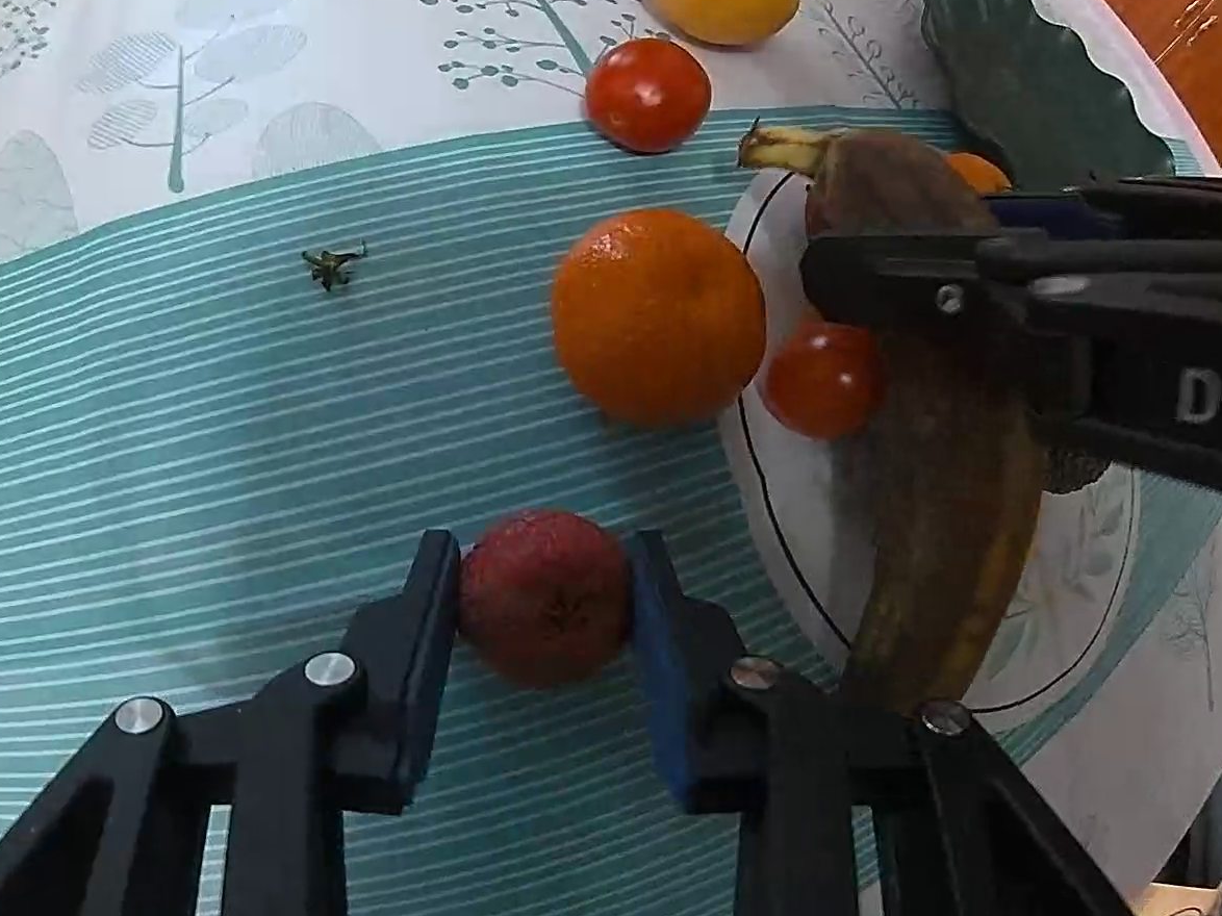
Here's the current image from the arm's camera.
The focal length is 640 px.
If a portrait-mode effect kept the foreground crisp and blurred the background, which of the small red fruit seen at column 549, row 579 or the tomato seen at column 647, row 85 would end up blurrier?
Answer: The tomato
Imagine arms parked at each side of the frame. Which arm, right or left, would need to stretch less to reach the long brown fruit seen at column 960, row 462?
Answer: Right
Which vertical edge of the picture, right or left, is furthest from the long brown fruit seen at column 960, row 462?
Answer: Left
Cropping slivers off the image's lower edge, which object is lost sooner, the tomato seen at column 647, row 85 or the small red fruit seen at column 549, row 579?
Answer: The small red fruit
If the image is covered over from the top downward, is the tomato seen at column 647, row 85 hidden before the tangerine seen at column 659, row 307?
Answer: Yes
